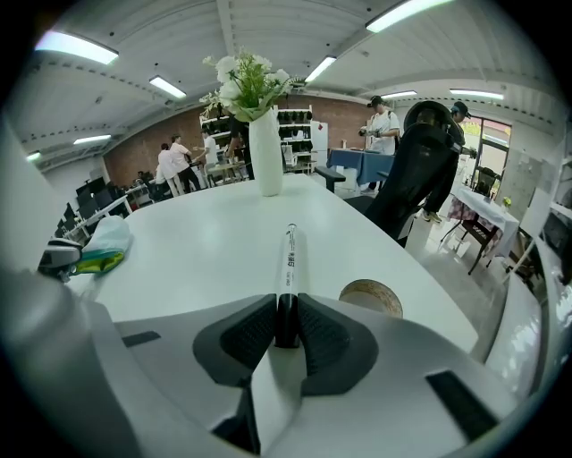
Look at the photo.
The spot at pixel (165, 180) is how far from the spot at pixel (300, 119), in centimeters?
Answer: Straight line: 415 centimeters.
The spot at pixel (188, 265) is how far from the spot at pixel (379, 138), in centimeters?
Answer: Straight line: 245 centimeters.
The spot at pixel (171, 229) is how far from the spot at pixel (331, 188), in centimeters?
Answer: Straight line: 73 centimeters.
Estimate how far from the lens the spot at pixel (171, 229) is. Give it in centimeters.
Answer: The depth is 25 centimeters.
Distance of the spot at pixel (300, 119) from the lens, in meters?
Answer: Roughly 3.20 meters from the viewpoint.
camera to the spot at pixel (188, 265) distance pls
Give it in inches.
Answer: Somewhere near 6 inches.
